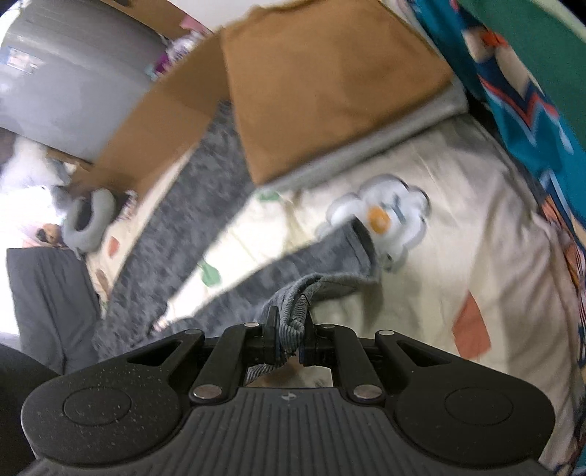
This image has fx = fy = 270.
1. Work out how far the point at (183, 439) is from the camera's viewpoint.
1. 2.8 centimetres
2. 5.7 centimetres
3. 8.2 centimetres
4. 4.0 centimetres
4.
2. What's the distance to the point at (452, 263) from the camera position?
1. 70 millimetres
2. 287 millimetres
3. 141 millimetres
2.
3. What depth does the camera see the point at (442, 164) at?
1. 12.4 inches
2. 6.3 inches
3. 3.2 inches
1.
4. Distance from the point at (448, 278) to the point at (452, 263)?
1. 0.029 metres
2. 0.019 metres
2.
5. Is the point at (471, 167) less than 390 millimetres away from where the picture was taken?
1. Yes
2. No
1.
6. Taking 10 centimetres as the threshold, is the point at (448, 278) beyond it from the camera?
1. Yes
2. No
1.
